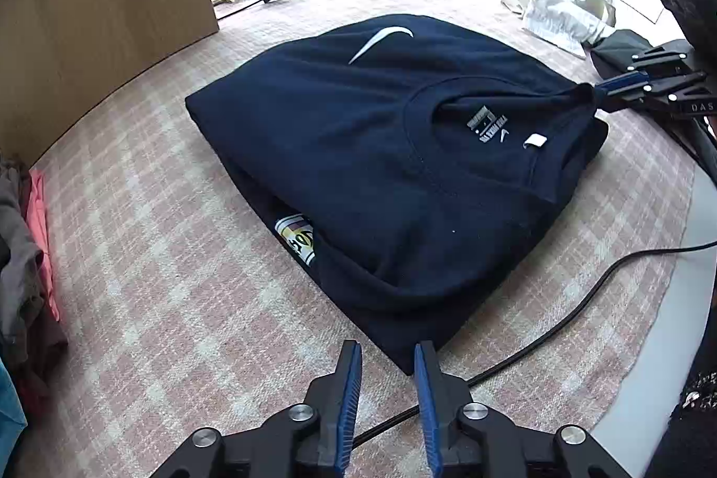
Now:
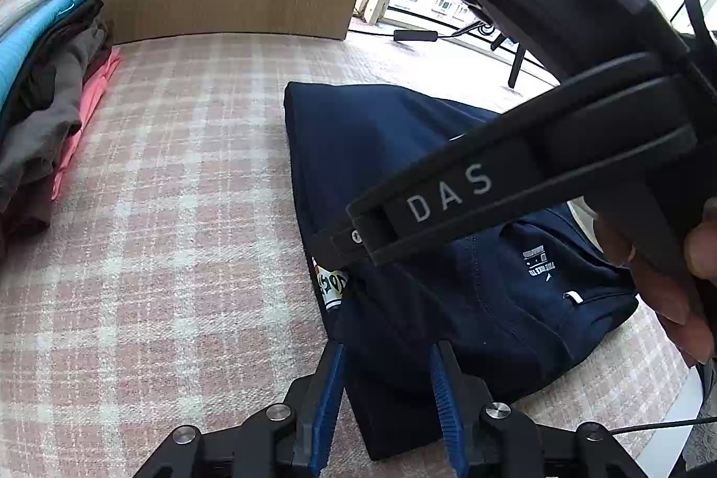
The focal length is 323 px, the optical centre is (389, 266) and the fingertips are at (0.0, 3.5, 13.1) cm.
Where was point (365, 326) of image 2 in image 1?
[344, 270]
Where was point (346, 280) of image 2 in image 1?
[311, 231]
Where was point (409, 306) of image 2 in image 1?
[372, 230]
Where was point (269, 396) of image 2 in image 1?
[297, 363]
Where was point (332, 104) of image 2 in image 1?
[229, 93]
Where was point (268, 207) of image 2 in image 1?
[222, 211]
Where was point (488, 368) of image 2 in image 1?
[468, 247]
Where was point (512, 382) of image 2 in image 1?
[497, 255]
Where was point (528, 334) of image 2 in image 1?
[496, 201]
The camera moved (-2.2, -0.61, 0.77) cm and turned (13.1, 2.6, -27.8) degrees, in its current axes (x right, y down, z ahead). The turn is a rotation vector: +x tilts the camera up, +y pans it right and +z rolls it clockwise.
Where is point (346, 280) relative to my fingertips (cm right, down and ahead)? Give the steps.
Match in image 1: (311, 231)
Lens distortion: small
Without the rotation = (311, 231) rotated by (-13.1, -2.6, 27.8) degrees = (305, 266)
Shift in x = 305 - 346 = -41 px
Pixels from centre = 305 - 389 = -84 px
Depth = (focal length * move right - pixels from centre * move ahead) / shift = (323 * (-2.2) - (-84) * 0.77) / (-41) = (-710.6 - (-64.68)) / (-41) = -645.92 / (-41) = 15.8 cm
Right of the camera = (x - centre x) * depth / focal length = (346 - 389) * 15.8 / 323 = -2.1 cm
Down from the camera = (y - centre y) * depth / focal length = (280 - 266) * 15.8 / 323 = 0.7 cm
Offset = (right, down, depth) - fingertips = (-2.1, 0.7, 15.8) - (0.0, 3.5, 13.1) = (-2.1, -2.8, 2.7) cm
Is that point where the fingertips would close? no
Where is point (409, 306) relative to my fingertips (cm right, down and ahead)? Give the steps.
Match in image 1: (372, 230)
Lens distortion: small
Without the rotation = (372, 230) rotated by (-13.1, -2.6, 27.8) degrees = (359, 294)
Shift in x = 359 - 409 = -50 px
Pixels from centre = 359 - 389 = -30 px
Depth = (focal length * move right - pixels from centre * move ahead) / shift = (323 * (-2.2) - (-30) * 0.77) / (-50) = (-710.6 - (-23.1)) / (-50) = -687.5 / (-50) = 13.8 cm
Right of the camera = (x - centre x) * depth / focal length = (409 - 389) * 13.8 / 323 = 0.9 cm
Down from the camera = (y - centre y) * depth / focal length = (306 - 266) * 13.8 / 323 = 1.7 cm
Offset = (right, down, depth) - fingertips = (0.9, 1.7, 13.8) - (0.0, 3.5, 13.1) = (0.9, -1.8, 0.7) cm
Is that point where the fingertips would close? maybe
